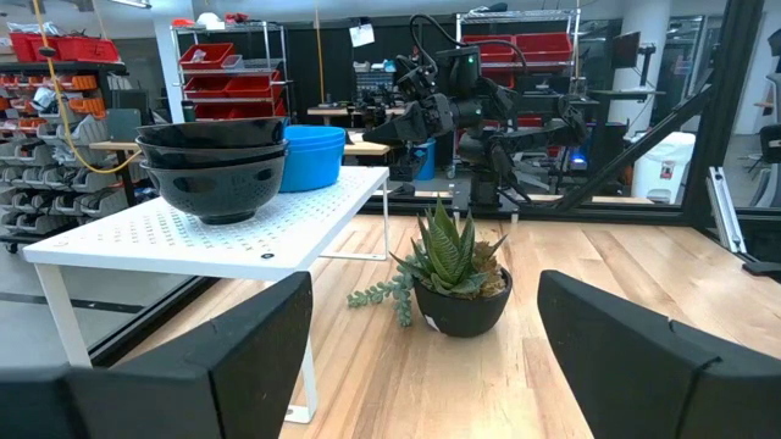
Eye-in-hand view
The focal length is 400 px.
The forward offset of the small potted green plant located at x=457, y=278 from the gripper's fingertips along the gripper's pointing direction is 9.3 in.
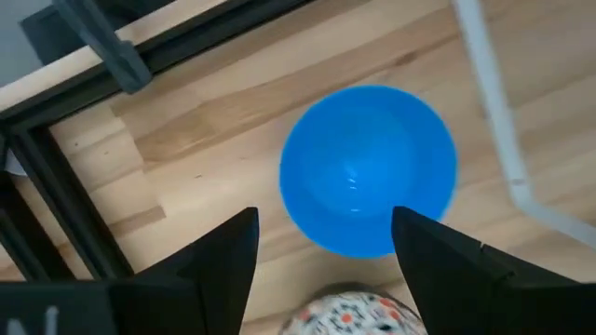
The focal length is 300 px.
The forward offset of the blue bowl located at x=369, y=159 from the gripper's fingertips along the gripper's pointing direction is 5.1 in.
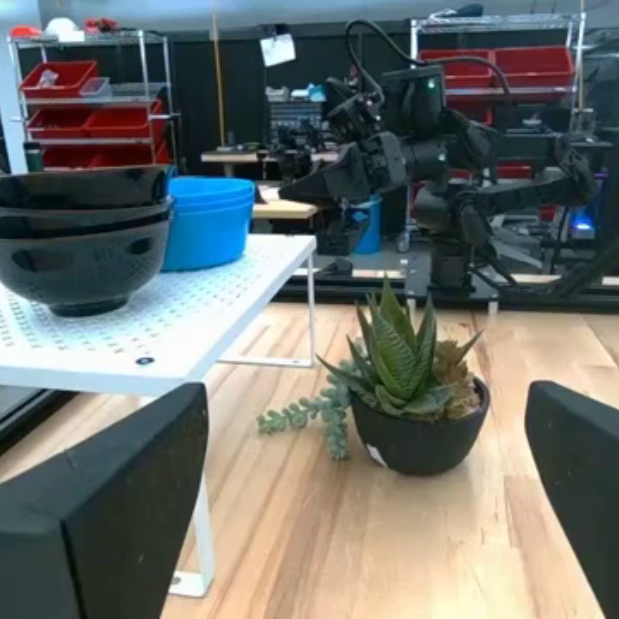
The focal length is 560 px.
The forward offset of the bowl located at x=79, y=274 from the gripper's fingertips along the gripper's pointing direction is 7.8 in.
